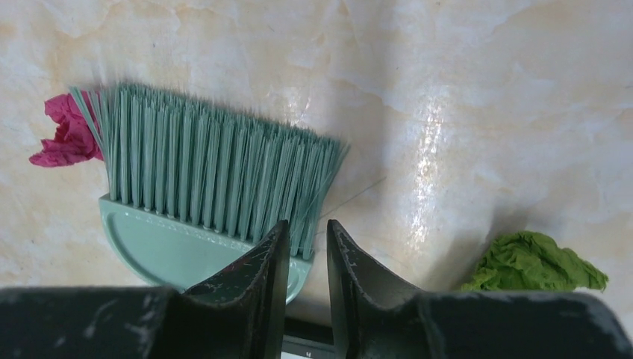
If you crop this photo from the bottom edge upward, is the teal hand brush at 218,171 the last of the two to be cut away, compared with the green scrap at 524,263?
yes
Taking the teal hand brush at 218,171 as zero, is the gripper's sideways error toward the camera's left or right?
right
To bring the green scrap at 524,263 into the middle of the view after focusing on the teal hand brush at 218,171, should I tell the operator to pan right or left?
right
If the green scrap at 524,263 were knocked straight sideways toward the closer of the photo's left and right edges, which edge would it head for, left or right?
right
